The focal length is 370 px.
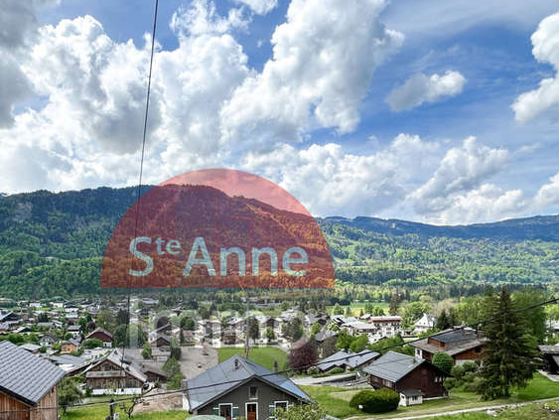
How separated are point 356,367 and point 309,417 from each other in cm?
4250

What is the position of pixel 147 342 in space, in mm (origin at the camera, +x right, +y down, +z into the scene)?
(-23092, 23363, 58574)

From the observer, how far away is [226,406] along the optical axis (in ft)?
76.0

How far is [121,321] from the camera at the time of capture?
66.6 metres

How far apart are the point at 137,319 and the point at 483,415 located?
54.1m

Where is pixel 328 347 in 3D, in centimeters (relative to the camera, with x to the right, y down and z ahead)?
(731, 2298, 5951)

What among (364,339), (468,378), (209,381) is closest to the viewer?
(209,381)

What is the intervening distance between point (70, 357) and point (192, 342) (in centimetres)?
1954

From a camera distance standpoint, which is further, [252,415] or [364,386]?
[364,386]

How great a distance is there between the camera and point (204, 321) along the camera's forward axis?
200 feet

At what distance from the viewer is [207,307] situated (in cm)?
6463

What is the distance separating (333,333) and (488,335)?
1235 inches

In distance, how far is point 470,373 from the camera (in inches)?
1595

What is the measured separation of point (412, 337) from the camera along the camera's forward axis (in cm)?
7314

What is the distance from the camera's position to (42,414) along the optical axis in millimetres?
12629

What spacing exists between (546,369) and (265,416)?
1706 inches

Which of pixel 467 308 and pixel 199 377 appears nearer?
pixel 199 377

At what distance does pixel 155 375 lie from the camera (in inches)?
1763

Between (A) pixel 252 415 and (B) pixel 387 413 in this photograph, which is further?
(B) pixel 387 413

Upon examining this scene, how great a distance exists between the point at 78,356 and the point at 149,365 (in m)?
13.6

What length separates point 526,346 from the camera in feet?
113

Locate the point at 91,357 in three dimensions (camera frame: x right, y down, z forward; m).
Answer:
(-27.96, 22.22, 48.23)

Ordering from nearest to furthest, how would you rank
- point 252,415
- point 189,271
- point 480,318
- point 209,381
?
point 252,415 < point 209,381 < point 480,318 < point 189,271
